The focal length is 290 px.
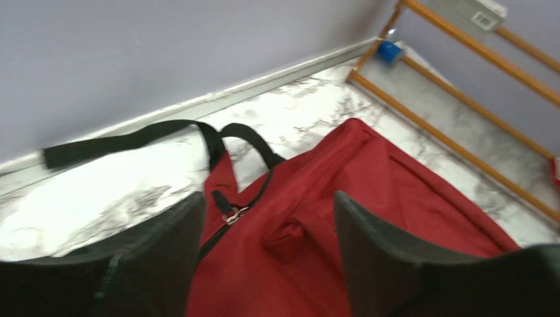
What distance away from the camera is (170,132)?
370 millimetres

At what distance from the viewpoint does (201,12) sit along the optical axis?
0.31m

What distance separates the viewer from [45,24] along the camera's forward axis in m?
0.22

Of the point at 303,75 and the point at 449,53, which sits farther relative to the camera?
the point at 449,53

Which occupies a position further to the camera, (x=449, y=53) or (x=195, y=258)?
(x=449, y=53)

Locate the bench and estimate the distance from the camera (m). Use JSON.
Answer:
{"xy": [79, 204], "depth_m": 0.295}

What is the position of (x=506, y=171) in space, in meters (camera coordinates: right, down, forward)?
(0.439, 0.019, 0.554)

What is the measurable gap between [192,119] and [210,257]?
0.24 metres

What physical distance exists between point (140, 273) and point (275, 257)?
0.15 m

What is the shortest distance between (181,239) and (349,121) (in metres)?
0.28

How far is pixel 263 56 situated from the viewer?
44.9cm

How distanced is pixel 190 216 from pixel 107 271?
57 mm

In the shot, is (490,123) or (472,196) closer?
(472,196)

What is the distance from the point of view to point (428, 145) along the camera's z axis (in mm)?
524

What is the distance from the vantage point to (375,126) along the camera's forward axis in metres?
0.51

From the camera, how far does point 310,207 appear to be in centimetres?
23.0

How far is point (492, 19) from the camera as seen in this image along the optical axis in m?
0.46

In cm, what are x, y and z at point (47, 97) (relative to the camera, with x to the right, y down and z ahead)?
(-22.6, -6.2, 27.1)
